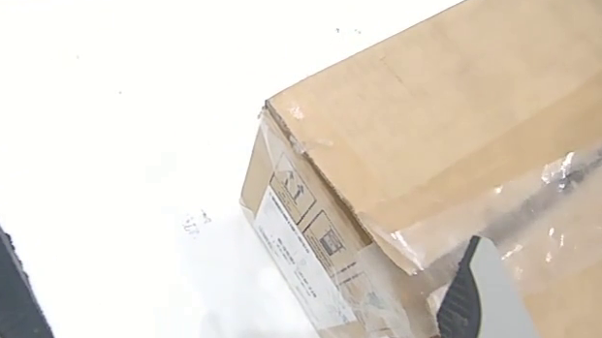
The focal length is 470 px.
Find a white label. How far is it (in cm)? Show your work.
Pixel: (325, 293)
Endpoints: (259, 205), (337, 325)
Size in the image = sqrt((337 - 259)**2 + (325 - 205)**2) = 143 px
True size ~ 10.0 cm
Depth = focal length * true size / size in the image = 470 * 10.0 / 143 = 32.9 cm
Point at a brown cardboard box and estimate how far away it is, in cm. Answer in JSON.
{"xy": [376, 162], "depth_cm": 23.5}
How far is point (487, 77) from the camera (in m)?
0.26
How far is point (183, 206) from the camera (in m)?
0.40
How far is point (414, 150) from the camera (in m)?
0.24
